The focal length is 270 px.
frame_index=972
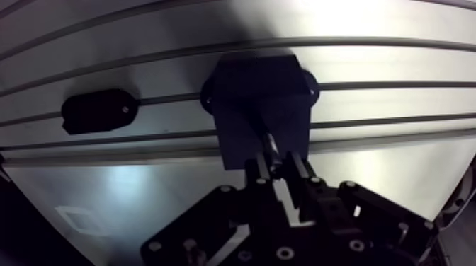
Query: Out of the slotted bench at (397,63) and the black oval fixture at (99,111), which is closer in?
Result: slotted bench
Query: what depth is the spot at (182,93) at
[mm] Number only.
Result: 275
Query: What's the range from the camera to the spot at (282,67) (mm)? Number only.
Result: 225
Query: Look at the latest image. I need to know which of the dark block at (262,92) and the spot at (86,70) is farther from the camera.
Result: spot at (86,70)
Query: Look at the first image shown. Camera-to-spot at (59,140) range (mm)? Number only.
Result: 330
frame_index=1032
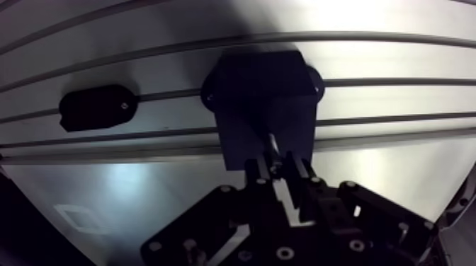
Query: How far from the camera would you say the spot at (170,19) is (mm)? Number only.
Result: 219
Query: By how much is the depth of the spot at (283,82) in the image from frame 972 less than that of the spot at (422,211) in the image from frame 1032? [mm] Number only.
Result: 169
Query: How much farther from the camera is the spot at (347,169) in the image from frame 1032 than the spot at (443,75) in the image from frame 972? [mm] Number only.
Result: 82
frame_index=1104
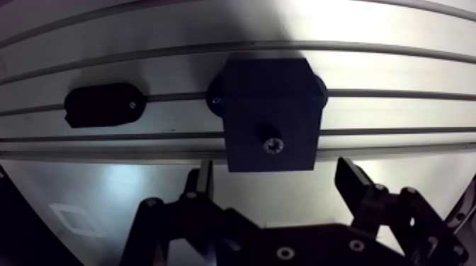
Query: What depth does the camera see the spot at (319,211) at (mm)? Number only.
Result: 361
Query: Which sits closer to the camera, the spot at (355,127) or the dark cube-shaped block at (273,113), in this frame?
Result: dark cube-shaped block at (273,113)
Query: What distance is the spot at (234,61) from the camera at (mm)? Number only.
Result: 241
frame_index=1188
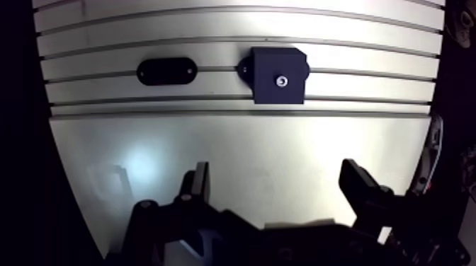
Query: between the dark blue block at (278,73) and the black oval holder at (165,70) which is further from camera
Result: black oval holder
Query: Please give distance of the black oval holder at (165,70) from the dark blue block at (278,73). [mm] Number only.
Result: 181
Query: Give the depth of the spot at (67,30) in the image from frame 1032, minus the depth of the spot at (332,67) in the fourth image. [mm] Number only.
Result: -207
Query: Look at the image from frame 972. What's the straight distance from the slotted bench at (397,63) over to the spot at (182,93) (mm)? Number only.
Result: 227
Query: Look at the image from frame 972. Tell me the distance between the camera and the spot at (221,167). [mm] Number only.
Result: 333
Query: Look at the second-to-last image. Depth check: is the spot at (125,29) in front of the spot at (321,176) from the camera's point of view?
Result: yes
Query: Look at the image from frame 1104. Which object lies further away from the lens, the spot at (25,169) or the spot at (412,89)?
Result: spot at (25,169)
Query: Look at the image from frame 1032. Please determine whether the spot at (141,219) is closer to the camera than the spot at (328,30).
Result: no
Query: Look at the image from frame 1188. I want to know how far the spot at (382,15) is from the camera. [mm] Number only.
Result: 380
